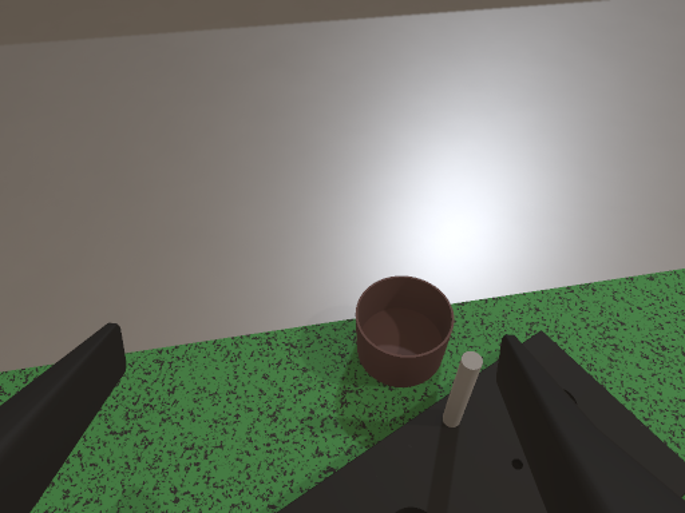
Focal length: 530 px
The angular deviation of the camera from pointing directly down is 41 deg.
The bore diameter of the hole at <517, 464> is 5 millimetres.
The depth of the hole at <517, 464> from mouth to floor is 4 millimetres.
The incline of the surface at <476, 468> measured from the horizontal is 0 deg.
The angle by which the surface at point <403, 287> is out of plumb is 2 deg.
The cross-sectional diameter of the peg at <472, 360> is 8 millimetres.
